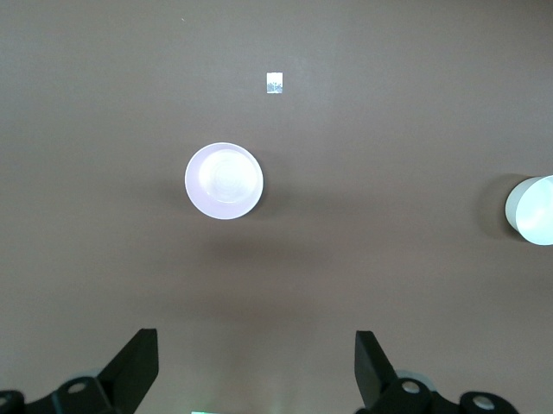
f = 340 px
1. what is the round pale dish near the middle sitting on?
it's sitting on a plain grey-brown surface.
2. In the actual world, the point at 328,128 is how far from the point at 422,218?
They're about 22.7 cm apart.
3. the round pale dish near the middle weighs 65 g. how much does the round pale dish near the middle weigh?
65 g
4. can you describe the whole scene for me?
a plain grey-brown surface with a round pale dish near the middle and a white cup-like container partly cut off at the right edge. there's a small shiny pale square near the top, and two black gripper fingers reach in from the bottom.
5. Can you tell how far the white bowl seen at 534,210 is from the camera?
It's 55.1 cm away.
6. What is the distance between the pink bowl seen at 224,181 and the white bowl seen at 534,210, measured point to point?
Approximately 51.8 cm.
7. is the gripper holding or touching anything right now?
no, the gripper's fingers are open and not holding anything.
